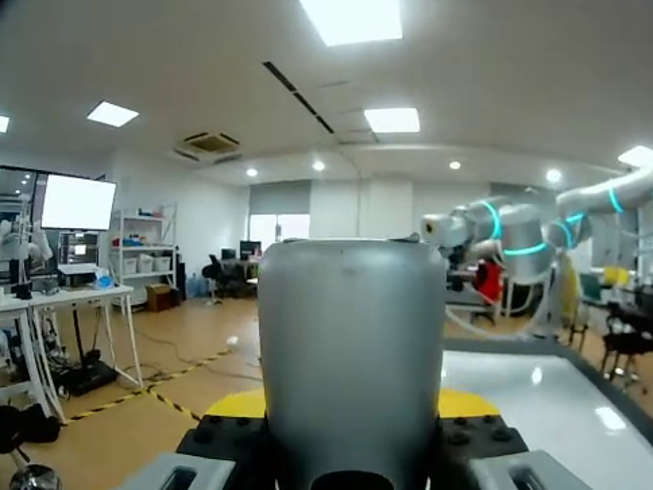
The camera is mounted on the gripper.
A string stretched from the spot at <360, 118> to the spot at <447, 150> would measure 1.37m.
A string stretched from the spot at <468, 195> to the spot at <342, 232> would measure 2.47m.
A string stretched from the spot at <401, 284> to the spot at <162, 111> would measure 3.75m.
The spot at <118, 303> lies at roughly 3.59m from the camera.
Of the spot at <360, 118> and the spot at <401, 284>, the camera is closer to the spot at <401, 284>.
